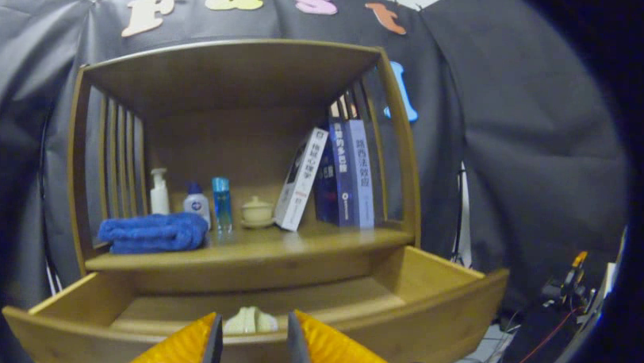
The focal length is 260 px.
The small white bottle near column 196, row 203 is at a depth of 565 mm.
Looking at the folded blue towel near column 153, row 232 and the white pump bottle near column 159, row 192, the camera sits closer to the folded blue towel.
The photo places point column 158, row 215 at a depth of 430 mm.
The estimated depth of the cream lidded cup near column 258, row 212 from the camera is 579 mm.
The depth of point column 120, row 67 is 313 mm.
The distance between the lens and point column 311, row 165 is 558 mm.
